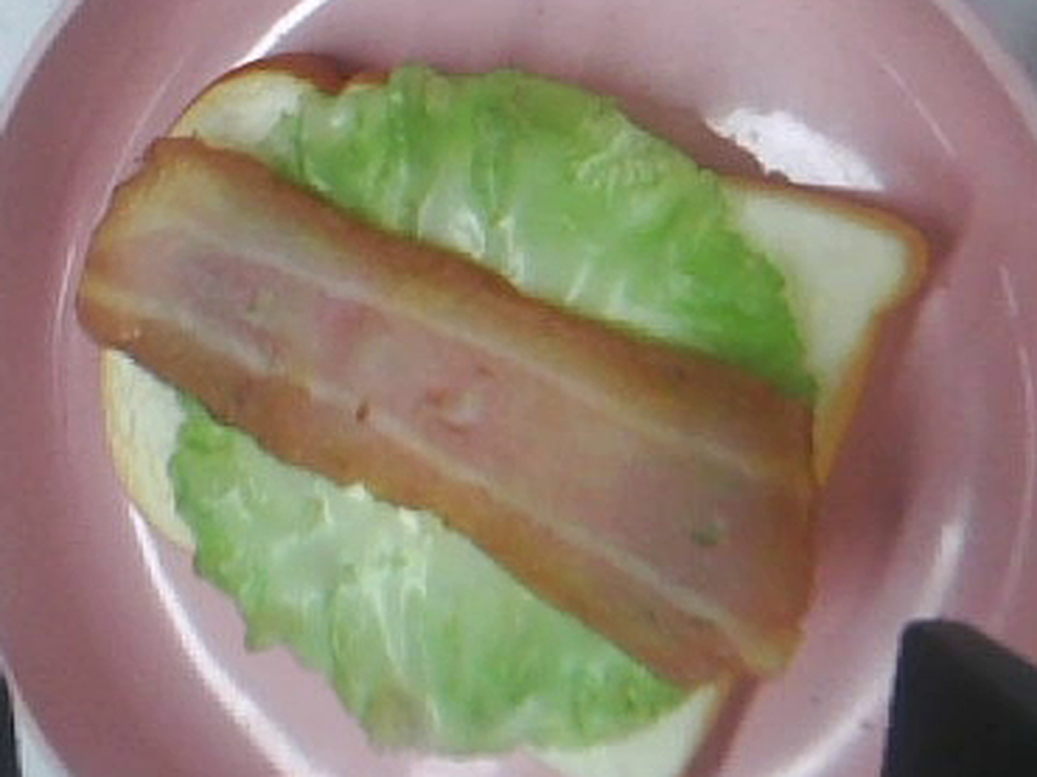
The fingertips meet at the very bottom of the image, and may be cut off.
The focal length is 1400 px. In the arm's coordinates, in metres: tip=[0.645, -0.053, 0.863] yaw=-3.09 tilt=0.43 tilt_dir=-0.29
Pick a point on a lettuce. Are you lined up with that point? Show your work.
Lettuce: at (522, 172)
Where the gripper would land: (677, 451)
Gap right in the image: about -0.028 m
Gap up in the image: about 0.041 m
Image right, in the arm's axes = (cos(yaw), sin(yaw)) = (cos(-3.09), sin(-3.09)) = (-0.999, -0.052)
Image up, in the arm's axes = (-sin(yaw), cos(yaw)) = (0.052, -0.999)
Move = gap right * image right + gap up * image up = -0.028 * (-0.999, -0.052) + 0.041 * (0.052, -0.999) = (0.030, -0.040) m
Target = tip + move = (0.645, -0.053) + (0.030, -0.040) = (0.675, -0.093) m
Distance to move = sqrt(0.030^2 + (-0.040)^2) = 0.050 m
Lined up (within 0.02 m)? 0.050 >= 0.02, so no
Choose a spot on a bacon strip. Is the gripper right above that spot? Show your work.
Bacon strip: at (629, 472)
Where the gripper would land: (677, 451)
Gap right in the image: about -0.007 m
Gap up in the image: about -0.004 m
Image right, in the arm's axes = (cos(yaw), sin(yaw)) = (cos(-3.09), sin(-3.09)) = (-0.999, -0.052)
Image up, in the arm's axes = (-sin(yaw), cos(yaw)) = (0.052, -0.999)
Move = gap right * image right + gap up * image up = -0.007 * (-0.999, -0.052) + (-0.004) * (0.052, -0.999) = (0.007, 0.004) m
Target = tip + move = (0.645, -0.053) + (0.007, 0.004) = (0.652, -0.049) m
Distance to move = sqrt(0.007^2 + 0.004^2) = 0.008 m
Lined up (within 0.02 m)? 0.008 < 0.02, so yes
